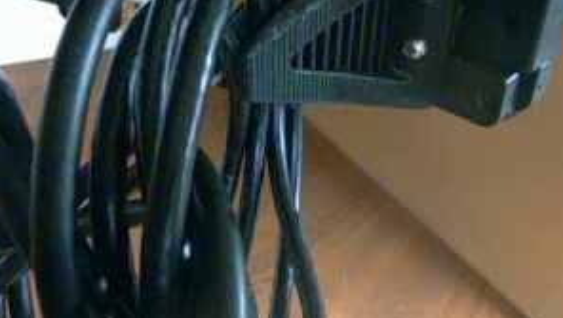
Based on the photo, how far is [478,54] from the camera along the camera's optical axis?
197 mm

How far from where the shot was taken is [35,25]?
2.591 ft

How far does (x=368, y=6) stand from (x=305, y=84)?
0.100 feet

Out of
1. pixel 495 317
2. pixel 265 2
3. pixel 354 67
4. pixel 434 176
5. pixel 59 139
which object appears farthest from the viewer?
pixel 434 176

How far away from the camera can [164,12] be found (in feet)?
0.340

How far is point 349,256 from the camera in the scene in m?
0.863

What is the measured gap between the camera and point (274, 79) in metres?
0.163

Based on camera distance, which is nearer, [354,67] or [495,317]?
[354,67]

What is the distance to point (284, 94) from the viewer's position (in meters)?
0.167

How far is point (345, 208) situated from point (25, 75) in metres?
0.477

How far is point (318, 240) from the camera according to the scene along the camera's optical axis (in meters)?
0.857

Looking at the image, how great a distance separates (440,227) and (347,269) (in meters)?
0.256

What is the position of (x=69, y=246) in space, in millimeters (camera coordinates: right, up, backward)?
(-29, -12, -89)

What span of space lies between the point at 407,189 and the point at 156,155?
97.1cm

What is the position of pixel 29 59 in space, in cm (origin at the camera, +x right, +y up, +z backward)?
(-32.0, 12.7, -82.9)

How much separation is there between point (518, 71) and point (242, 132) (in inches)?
3.64

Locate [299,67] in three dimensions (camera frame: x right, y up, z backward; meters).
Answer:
(0.005, 0.025, -0.167)

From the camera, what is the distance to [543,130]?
0.895m

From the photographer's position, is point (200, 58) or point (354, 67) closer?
point (200, 58)

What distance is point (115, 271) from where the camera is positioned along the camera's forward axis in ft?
0.320

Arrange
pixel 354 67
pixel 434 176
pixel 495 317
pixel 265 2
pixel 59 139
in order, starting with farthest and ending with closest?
pixel 434 176, pixel 495 317, pixel 354 67, pixel 265 2, pixel 59 139

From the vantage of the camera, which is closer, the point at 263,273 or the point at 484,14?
the point at 484,14

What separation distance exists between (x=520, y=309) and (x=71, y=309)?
1.015 meters
